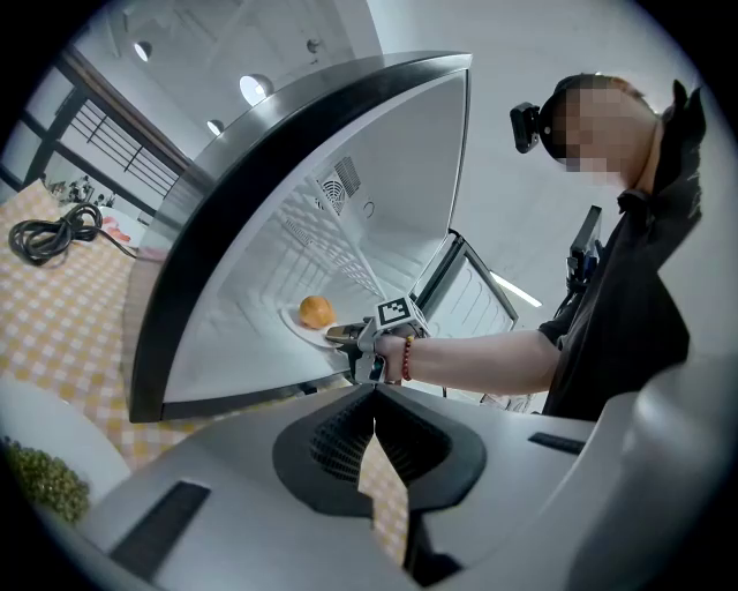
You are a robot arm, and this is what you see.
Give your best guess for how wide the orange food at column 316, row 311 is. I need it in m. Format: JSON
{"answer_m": 0.069}
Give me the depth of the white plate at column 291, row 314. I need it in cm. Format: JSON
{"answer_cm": 34.3}
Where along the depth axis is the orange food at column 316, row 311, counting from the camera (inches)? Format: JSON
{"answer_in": 13.4}
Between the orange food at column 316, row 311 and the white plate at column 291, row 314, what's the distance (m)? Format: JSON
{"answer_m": 0.057}
